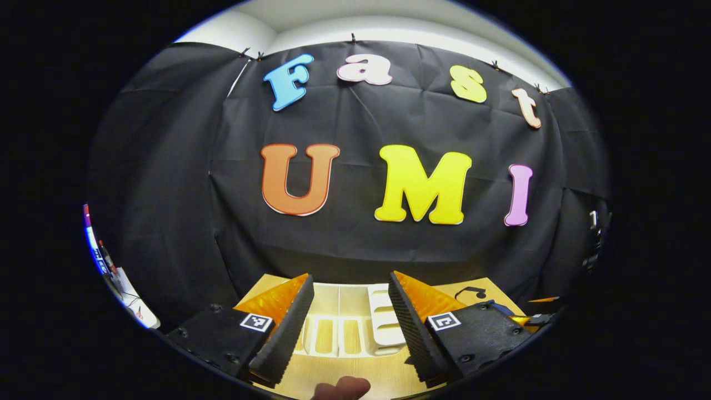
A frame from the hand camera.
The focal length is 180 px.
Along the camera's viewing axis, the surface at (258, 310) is seven centimetres out.
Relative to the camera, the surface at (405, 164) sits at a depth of fifty-six centimetres.
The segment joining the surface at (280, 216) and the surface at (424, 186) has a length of fifty-three centimetres.
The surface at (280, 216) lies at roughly sixty-two centimetres from the camera.
